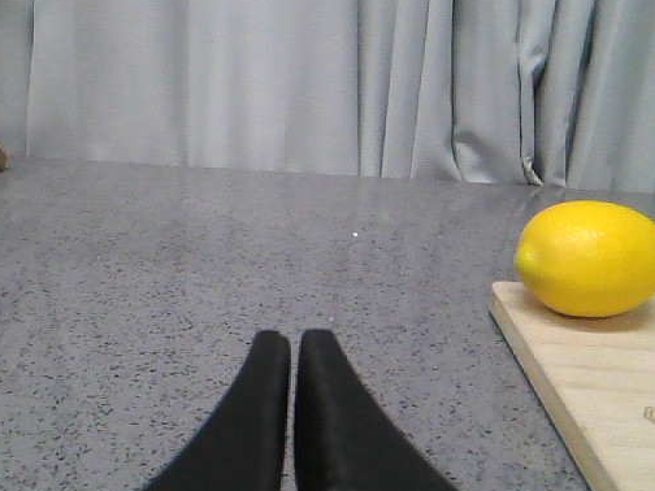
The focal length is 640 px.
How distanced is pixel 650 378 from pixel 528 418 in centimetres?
6.2

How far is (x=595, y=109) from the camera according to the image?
70.2cm

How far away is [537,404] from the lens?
0.323 m

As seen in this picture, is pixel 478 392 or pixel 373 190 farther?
pixel 373 190

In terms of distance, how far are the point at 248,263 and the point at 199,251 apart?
4.2 centimetres

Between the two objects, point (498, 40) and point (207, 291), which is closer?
point (207, 291)

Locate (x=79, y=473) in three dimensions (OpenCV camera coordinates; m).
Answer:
(-0.096, 0.088, 0.254)

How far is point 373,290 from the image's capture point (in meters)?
0.436

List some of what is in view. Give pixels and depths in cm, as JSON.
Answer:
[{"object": "lemon", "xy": [594, 257], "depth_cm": 34.3}, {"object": "grey speckled countertop", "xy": [165, 285], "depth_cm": 41.8}]

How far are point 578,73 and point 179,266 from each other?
48.4 centimetres

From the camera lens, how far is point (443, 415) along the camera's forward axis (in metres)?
0.309

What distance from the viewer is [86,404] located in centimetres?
29.5

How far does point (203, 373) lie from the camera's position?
326 millimetres

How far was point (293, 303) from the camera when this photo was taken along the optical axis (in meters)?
0.408

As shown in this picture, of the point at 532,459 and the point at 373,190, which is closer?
the point at 532,459

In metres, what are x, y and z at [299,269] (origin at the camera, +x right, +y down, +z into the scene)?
(-0.020, 0.017, 0.460)

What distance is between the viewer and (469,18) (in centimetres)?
66.8

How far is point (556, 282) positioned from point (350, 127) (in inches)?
15.85
